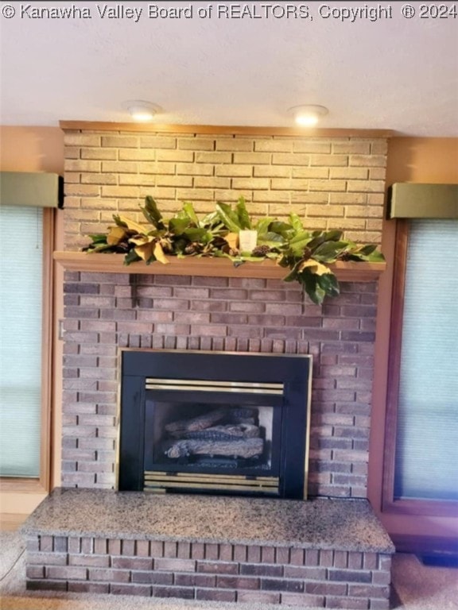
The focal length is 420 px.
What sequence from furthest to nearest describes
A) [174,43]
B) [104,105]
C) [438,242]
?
[438,242], [104,105], [174,43]

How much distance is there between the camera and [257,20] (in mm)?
1277

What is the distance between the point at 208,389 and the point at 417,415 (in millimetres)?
1206

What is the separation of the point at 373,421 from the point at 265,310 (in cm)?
90

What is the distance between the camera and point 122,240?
6.52ft

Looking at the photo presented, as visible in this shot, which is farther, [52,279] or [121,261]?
[52,279]

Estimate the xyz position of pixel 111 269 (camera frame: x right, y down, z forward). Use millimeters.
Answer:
(-569, -172, 2059)

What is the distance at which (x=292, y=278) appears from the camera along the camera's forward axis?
1.90 meters

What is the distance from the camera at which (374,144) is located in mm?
2193

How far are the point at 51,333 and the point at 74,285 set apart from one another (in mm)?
358

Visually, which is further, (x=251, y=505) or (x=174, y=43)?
(x=251, y=505)

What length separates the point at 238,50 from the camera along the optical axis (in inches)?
56.8

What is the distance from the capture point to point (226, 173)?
7.32 ft

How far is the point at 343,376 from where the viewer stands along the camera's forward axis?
224cm

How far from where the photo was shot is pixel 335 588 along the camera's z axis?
1890 millimetres

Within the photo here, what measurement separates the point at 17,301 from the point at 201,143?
4.48 feet

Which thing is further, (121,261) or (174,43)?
(121,261)

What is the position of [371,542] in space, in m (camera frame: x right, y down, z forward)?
(0.63, 1.05, 1.88)

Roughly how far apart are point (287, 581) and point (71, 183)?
2208 millimetres

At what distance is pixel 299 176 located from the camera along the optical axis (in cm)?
222

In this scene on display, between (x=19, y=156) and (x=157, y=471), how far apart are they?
189 cm

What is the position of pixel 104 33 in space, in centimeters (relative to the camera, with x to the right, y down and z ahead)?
(-40, -88, 138)

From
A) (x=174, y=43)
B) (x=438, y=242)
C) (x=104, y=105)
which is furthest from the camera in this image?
(x=438, y=242)
